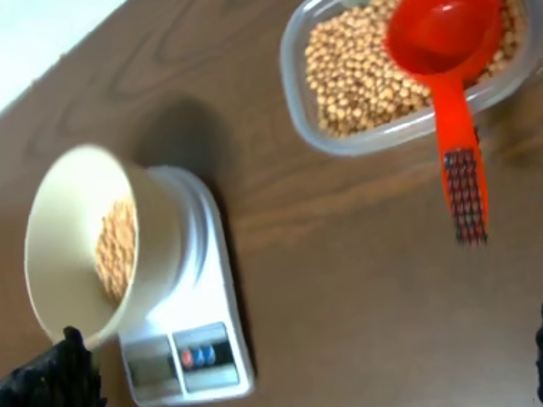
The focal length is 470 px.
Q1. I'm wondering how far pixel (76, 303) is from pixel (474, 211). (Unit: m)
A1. About 0.368m.

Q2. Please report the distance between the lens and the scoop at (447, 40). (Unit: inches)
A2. About 10.4in.

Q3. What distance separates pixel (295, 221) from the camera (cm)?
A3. About 39.0cm.

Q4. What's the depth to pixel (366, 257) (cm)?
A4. About 34.8cm.

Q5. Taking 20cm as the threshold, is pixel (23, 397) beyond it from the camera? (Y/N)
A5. N.

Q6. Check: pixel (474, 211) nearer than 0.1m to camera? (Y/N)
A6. N.

